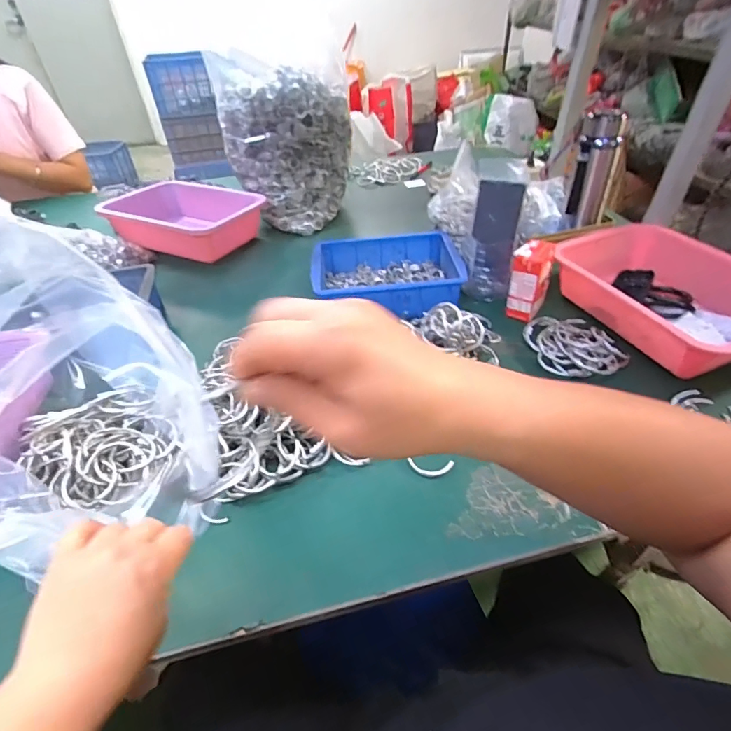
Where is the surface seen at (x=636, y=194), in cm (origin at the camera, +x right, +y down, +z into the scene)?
(114.2, -72.3, 179.0)

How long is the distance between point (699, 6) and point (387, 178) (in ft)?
4.062

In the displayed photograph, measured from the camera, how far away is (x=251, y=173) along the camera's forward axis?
906 mm

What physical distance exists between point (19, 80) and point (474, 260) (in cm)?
124.5

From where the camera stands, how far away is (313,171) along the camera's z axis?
2.965 ft

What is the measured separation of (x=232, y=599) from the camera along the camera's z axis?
0.429 meters

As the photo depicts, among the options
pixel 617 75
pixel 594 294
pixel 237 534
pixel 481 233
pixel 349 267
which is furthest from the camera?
pixel 617 75

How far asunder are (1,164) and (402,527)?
1.328 metres

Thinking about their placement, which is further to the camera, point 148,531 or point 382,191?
point 382,191

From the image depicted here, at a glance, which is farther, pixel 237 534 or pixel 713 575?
pixel 237 534

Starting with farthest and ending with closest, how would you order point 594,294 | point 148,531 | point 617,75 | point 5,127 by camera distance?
point 617,75
point 5,127
point 594,294
point 148,531

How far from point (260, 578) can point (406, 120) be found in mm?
2688

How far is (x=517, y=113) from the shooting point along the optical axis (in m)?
1.955

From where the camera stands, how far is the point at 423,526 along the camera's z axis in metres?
0.442

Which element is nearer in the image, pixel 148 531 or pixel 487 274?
pixel 148 531

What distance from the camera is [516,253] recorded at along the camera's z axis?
24.36 inches

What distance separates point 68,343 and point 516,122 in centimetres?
213.5

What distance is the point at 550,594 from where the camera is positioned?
0.606m

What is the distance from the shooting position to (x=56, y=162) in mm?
1142

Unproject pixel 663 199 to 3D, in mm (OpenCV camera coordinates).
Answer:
(483, -268, 687)

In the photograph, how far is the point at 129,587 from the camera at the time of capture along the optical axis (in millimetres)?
238

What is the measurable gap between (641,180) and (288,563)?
200.6 cm

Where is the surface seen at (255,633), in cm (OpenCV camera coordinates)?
(-9.6, 23.5, 37.3)
